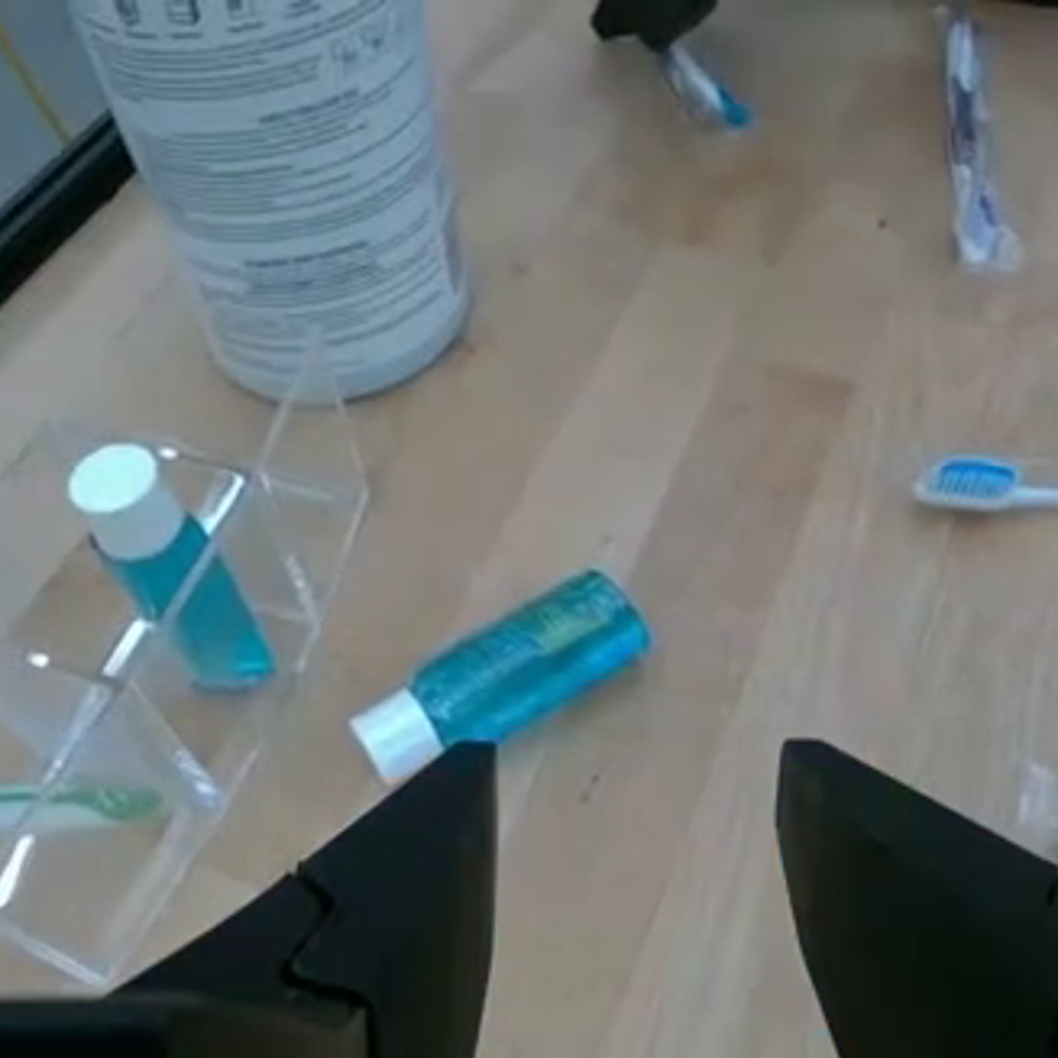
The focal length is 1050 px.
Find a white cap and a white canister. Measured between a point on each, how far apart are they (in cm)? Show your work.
White cap: pixel (121, 496), depth ≈ 25.3 cm
White canister: pixel (273, 92), depth ≈ 29.3 cm
Offset across the image ≈ 12.1 cm
Depth offset = 29.3 - 25.3 = 4.0 cm
Straight-line distance = √(offset across the image² + depth offset²) = √(12.1² + 4.0²) = 12.7 cm
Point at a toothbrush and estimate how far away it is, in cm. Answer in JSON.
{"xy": [969, 483], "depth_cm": 34.8}
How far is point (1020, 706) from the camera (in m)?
0.309
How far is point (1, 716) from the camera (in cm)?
33.0
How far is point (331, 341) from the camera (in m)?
0.371
